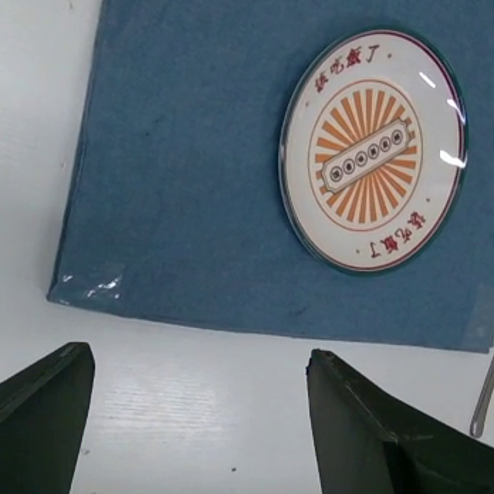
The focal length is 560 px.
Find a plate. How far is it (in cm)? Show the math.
Position in the image: (371, 152)
Edges: (373, 30), (373, 271)
Size in the image = 271 - 30 = 241 px
Actual size ≈ 19.5 cm
Depth = focal length · actual size / size in the image = 560 · 19.5 / 241 = 45.3 cm
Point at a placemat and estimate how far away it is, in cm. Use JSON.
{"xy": [179, 234], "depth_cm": 40.8}
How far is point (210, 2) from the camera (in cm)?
37.8
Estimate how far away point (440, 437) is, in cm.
8.6
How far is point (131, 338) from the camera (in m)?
0.420
